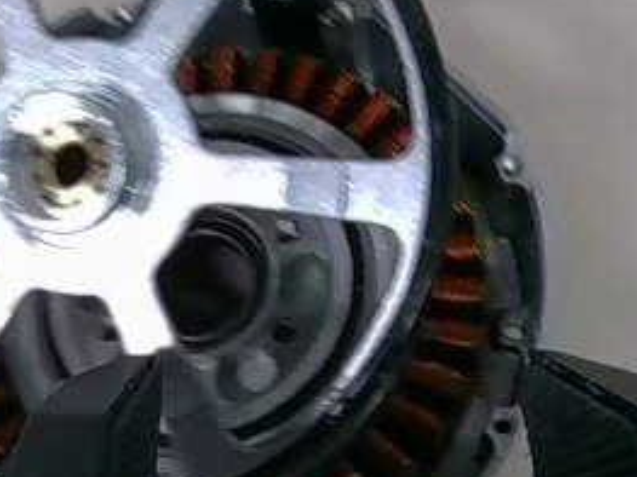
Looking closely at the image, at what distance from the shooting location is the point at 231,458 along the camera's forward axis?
11.9 cm

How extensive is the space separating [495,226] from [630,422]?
0.058 metres

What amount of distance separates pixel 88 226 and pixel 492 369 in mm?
59

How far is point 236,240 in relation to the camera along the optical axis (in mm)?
128

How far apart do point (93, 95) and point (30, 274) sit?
0.068ft

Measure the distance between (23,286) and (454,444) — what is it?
0.060m

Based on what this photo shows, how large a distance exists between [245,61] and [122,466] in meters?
0.078

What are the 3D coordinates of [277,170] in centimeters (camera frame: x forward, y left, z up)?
(10.4, 0.5, 0.7)

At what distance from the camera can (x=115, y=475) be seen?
72 mm

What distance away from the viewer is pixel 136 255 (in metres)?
0.103

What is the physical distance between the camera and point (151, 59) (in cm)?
10.1

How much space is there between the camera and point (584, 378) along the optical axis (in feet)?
0.300

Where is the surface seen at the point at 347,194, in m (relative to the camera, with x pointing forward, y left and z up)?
(0.107, -0.003, 0.005)

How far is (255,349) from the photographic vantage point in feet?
0.405

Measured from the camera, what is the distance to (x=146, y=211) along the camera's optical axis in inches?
4.03

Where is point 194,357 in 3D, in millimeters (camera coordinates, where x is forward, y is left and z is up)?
(123, 16, -15)

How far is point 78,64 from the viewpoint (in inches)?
3.95

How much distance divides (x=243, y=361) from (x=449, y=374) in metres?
0.028
